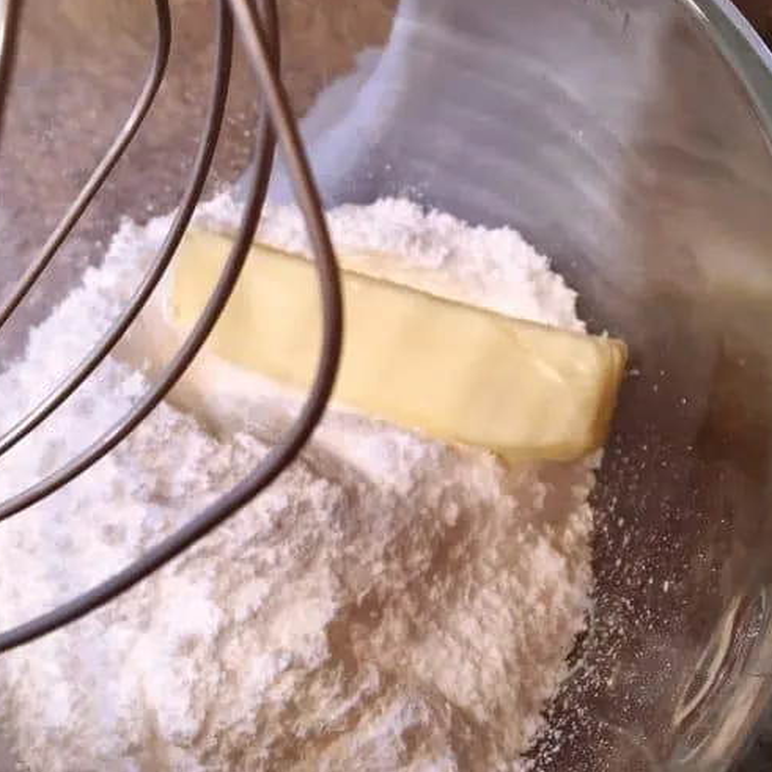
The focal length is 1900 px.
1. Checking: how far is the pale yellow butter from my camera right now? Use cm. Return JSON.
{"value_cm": 48.3}
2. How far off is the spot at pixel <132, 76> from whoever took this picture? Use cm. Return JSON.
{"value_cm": 53.1}
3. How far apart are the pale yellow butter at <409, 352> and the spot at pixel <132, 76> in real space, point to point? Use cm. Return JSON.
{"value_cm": 11.8}
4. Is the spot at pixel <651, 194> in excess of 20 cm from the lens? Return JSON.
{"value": true}
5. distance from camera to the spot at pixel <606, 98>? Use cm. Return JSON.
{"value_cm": 50.2}
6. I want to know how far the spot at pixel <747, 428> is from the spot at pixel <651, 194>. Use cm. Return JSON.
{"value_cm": 7.1}
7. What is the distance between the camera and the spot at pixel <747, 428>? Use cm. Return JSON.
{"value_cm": 46.6}
